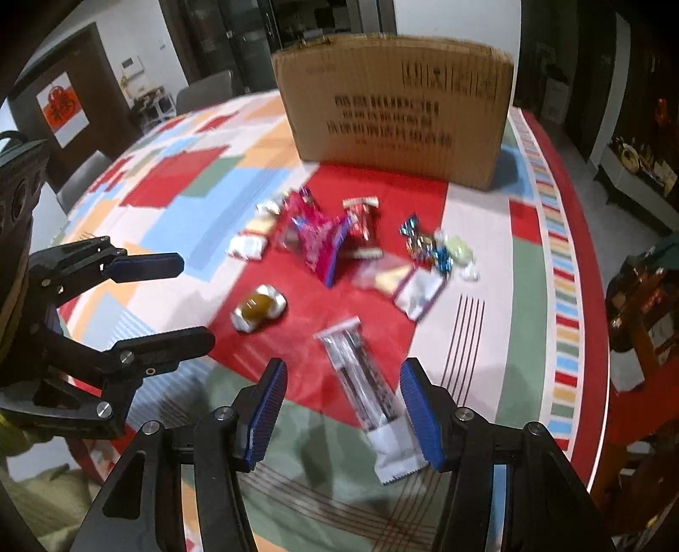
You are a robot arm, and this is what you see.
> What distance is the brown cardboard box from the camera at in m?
approximately 0.197 m
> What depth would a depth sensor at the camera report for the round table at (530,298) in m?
approximately 0.174 m
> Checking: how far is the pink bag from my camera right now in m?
approximately 0.194 m
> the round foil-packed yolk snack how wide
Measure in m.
approximately 0.025 m
